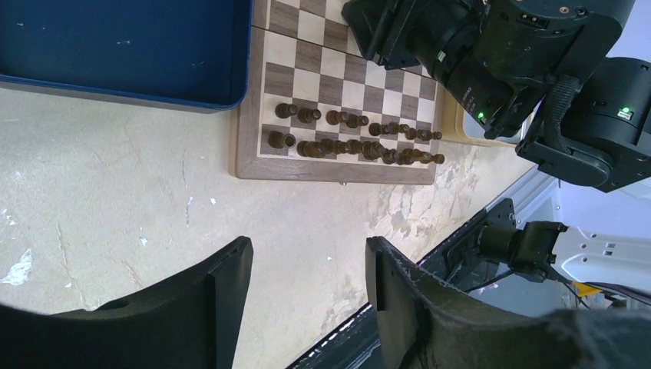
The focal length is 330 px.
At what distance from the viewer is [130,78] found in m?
0.278

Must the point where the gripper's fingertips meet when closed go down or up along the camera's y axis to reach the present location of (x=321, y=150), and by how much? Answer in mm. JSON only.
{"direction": "up", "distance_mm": 62}

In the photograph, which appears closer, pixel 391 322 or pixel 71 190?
pixel 391 322

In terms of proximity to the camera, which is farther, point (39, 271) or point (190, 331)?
point (39, 271)

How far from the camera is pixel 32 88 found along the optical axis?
8.59 inches

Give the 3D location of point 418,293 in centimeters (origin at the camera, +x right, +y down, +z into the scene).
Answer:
(2.2, 2.7, 8.3)

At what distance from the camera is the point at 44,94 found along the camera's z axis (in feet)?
0.816

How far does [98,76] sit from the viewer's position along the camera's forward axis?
26.6 centimetres

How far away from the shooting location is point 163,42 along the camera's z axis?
0.288 metres

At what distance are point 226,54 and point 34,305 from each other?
269 millimetres

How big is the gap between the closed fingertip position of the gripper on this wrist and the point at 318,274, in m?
0.280

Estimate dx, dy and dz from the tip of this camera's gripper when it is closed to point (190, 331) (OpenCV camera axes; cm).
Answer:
(-2.6, 1.0, -6.9)

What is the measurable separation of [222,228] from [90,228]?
112 millimetres

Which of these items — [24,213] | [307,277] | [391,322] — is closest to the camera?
[391,322]

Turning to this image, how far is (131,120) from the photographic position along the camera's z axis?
0.284 m

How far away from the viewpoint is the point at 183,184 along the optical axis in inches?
12.34

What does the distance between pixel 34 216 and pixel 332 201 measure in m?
0.283

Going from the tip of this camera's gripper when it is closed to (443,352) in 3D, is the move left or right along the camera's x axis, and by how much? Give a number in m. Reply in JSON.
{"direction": "right", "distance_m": 0.028}

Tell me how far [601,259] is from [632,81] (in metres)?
0.280

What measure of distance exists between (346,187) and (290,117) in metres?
0.125

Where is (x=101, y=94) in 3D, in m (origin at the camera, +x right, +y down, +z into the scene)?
(-0.158, -0.065, 0.226)

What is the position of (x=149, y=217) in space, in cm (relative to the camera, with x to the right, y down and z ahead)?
(-16.7, 2.8, 30.2)

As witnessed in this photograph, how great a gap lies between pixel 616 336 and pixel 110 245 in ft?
1.116

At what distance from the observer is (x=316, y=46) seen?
34.4 cm

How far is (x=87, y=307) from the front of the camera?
0.284 meters

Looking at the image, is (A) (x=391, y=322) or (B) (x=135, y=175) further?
(B) (x=135, y=175)

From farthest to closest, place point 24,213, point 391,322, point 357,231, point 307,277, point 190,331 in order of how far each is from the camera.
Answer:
point 357,231 → point 307,277 → point 24,213 → point 391,322 → point 190,331
